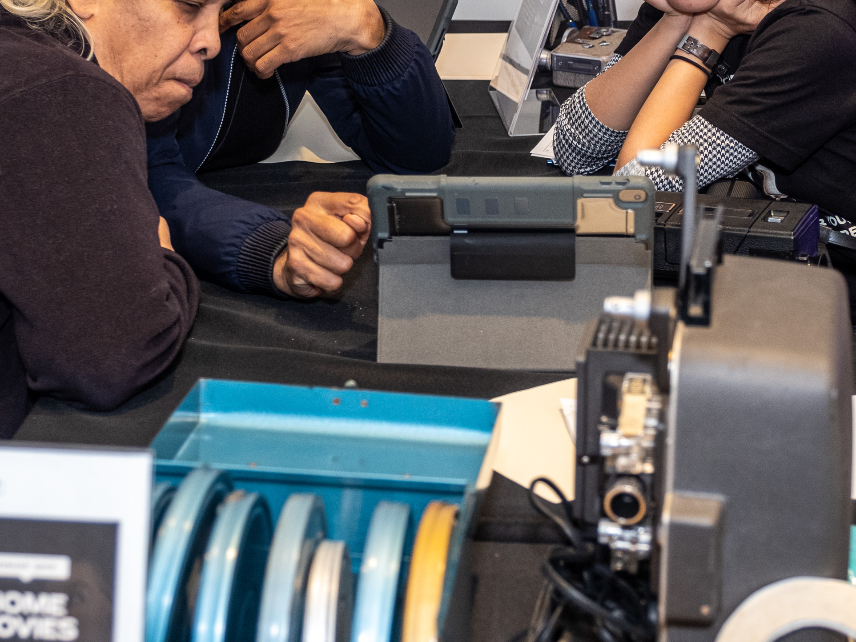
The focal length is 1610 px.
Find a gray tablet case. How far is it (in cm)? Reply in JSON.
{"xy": [502, 265], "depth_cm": 131.5}
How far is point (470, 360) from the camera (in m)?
1.360
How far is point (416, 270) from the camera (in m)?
1.343
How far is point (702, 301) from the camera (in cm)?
96.9
